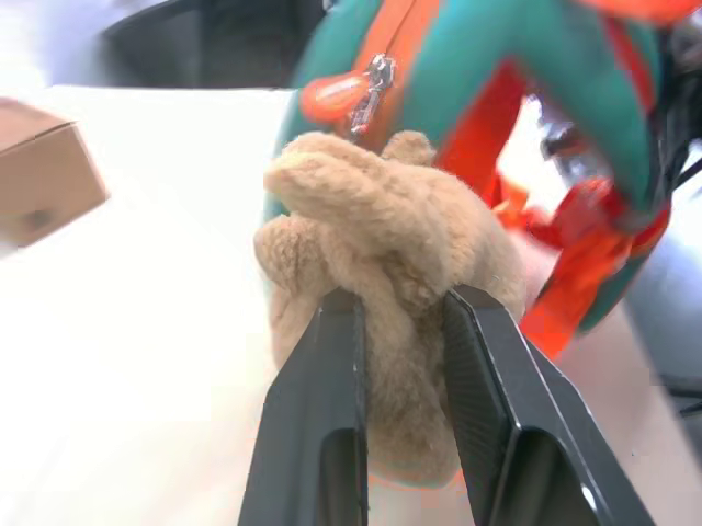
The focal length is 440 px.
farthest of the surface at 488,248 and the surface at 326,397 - The surface at 488,248
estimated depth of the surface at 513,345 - 0.07 m
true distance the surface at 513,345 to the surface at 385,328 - 0.02 m
